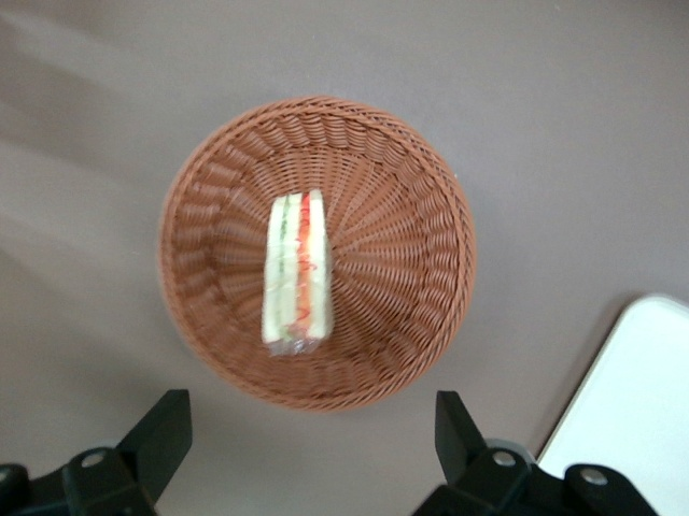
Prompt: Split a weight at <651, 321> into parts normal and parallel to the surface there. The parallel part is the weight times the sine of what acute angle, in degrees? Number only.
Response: 0

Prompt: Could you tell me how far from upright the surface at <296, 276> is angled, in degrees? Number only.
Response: 49

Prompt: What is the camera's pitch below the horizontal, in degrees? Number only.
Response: 81

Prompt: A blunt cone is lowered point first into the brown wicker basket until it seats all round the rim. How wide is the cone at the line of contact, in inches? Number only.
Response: 11

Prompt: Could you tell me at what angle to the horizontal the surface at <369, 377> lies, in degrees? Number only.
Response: 60

